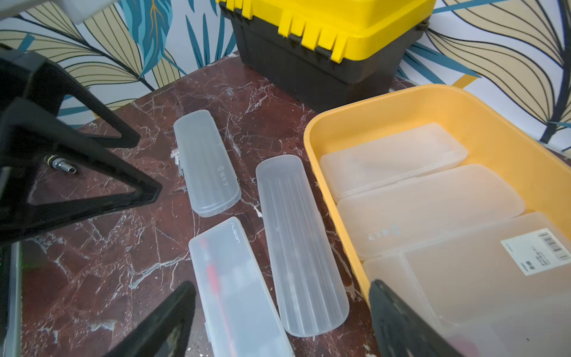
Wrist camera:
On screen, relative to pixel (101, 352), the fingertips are higher.
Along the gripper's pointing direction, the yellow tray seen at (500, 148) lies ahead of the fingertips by 18.1 centimetres.
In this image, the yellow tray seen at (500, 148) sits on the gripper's right.
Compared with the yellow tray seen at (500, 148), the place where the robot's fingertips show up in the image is lower.
